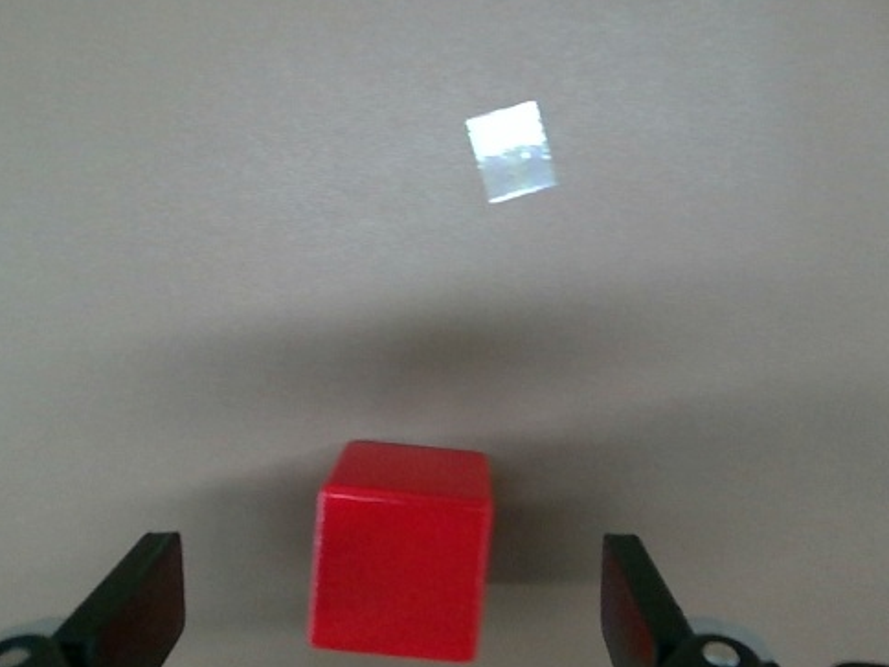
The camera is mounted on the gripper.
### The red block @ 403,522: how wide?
4.9 centimeters wide.

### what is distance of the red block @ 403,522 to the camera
That's 20.1 centimeters.

